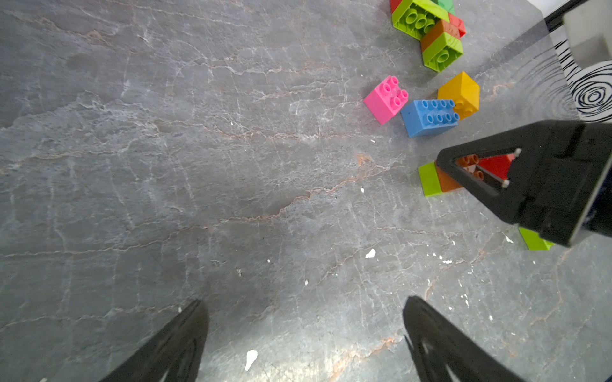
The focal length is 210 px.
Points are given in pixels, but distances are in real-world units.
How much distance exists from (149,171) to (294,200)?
99 mm

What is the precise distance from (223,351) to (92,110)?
0.161 meters

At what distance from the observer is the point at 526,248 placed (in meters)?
0.288

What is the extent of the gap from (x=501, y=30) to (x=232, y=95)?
1.822ft

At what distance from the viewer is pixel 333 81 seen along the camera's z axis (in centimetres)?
21.6

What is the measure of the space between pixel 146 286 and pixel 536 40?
80.7 cm

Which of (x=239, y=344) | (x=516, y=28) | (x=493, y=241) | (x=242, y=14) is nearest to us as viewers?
(x=239, y=344)

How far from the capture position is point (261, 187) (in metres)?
0.163

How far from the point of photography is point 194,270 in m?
0.135

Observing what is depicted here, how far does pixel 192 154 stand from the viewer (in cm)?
14.9

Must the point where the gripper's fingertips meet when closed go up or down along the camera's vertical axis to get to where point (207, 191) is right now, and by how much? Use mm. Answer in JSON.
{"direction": "up", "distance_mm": 51}

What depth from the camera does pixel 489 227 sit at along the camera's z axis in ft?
0.872

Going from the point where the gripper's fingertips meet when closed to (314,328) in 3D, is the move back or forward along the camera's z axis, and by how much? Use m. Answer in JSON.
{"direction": "forward", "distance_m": 0.061}

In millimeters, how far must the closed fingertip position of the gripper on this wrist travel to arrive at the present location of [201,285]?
76

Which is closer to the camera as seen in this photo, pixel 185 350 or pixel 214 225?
pixel 185 350

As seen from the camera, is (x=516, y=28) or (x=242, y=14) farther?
(x=516, y=28)

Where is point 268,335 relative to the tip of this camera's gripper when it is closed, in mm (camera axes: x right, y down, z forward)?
(-24, 39, 48)

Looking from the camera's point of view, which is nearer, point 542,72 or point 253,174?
point 253,174

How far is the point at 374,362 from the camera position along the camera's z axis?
168 millimetres

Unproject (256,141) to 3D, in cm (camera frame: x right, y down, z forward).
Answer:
(-3.8, -3.7, 17.0)

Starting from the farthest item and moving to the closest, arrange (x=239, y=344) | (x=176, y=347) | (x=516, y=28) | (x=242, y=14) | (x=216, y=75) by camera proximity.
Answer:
(x=516, y=28) → (x=242, y=14) → (x=216, y=75) → (x=239, y=344) → (x=176, y=347)

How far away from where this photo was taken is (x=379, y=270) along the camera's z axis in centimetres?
18.9

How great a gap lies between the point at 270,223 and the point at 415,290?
14.9 centimetres

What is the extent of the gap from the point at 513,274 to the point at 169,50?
41.9 cm

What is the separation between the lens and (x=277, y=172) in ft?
0.561

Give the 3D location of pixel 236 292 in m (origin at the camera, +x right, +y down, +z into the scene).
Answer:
(-0.044, 0.062, 0.142)

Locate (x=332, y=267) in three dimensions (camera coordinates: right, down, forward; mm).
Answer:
(23, 57, 172)
